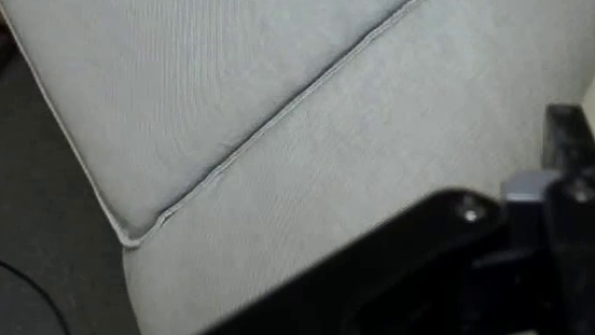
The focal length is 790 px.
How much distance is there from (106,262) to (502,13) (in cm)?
100.1

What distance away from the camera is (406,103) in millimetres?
487

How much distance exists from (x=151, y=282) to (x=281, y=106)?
0.169 meters

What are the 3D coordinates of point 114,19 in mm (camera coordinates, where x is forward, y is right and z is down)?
(639, -140, -116)

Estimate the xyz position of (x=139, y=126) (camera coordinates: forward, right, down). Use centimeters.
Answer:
(62.3, -11.6, -3.2)

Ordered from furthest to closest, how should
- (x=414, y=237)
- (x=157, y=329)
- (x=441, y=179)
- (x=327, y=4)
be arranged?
(x=157, y=329), (x=327, y=4), (x=441, y=179), (x=414, y=237)

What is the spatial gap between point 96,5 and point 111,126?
0.099 meters

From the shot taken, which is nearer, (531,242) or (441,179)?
(531,242)

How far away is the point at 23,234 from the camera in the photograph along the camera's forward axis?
1.448 metres

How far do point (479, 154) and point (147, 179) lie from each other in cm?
27.1

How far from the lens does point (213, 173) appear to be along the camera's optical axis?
591 mm

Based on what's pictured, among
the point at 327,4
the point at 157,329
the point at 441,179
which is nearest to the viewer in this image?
the point at 441,179

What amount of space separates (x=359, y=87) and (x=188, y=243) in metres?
0.178

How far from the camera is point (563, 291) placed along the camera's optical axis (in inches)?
3.68

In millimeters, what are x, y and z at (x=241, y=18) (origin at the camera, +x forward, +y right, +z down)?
(569, -39, -106)

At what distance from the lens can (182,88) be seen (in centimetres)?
59.9

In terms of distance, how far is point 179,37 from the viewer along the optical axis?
0.601 meters

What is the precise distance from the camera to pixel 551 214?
0.117 m

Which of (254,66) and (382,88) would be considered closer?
(382,88)

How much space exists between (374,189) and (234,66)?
0.491 feet

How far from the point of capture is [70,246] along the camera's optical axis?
1.382 metres

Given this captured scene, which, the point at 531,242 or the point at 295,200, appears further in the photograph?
the point at 295,200

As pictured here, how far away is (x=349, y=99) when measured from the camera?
0.517 m
